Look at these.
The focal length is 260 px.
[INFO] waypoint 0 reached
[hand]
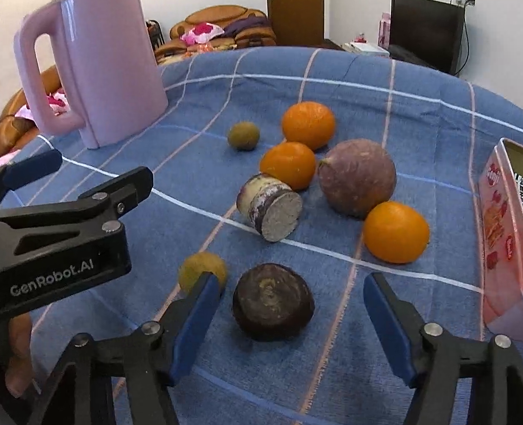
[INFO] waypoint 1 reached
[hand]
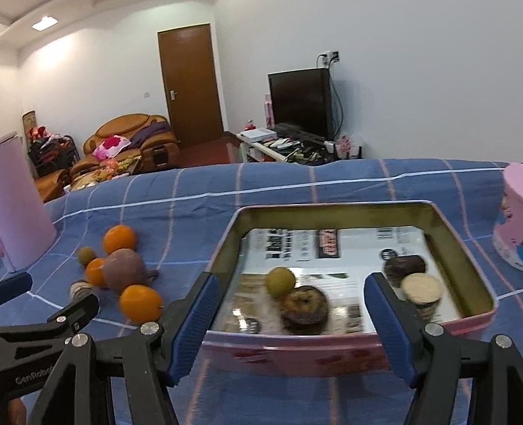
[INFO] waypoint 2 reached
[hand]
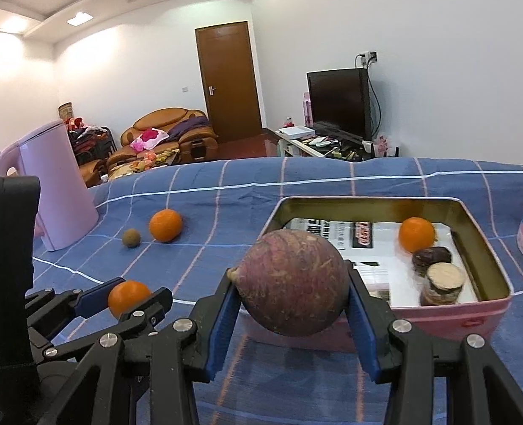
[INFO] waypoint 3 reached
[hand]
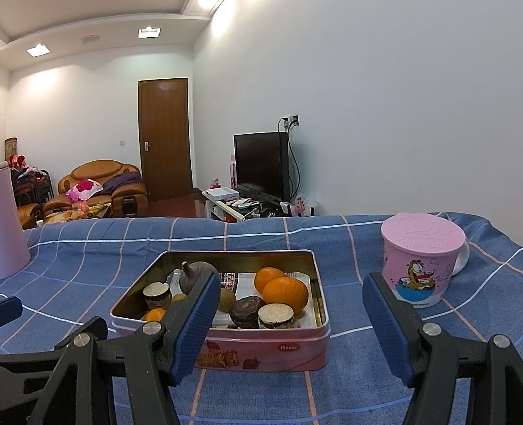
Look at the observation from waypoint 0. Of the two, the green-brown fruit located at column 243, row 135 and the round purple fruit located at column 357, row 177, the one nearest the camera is the round purple fruit.
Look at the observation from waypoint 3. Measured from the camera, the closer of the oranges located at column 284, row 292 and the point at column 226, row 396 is the point at column 226, row 396.
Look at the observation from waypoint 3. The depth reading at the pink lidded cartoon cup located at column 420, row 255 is 218 millimeters.
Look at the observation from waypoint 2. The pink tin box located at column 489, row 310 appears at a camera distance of 108 millimeters.
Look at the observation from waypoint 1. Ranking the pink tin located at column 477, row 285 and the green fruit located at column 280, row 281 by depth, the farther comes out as the green fruit.
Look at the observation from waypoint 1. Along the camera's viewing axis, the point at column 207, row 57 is 3749 millimeters out.
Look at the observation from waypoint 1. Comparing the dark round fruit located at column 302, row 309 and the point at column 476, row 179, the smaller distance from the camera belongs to the dark round fruit located at column 302, row 309.
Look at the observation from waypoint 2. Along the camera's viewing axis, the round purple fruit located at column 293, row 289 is 90 millimeters out.
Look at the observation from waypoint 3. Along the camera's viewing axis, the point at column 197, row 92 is 3831 millimeters out.
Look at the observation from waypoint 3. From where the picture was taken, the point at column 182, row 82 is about 4051 millimeters away.
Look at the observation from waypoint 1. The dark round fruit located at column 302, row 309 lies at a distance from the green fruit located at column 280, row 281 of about 38 millimeters.
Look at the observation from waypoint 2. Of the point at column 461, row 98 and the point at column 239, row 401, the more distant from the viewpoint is the point at column 461, row 98.
